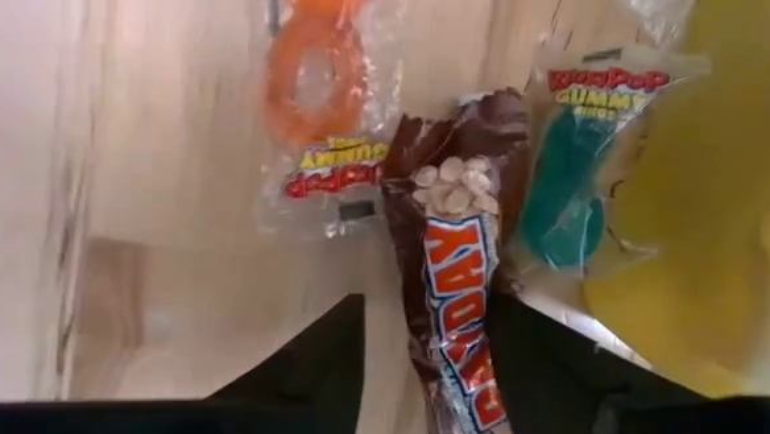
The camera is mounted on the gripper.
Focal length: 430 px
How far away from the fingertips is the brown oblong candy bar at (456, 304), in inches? 0.6 inches
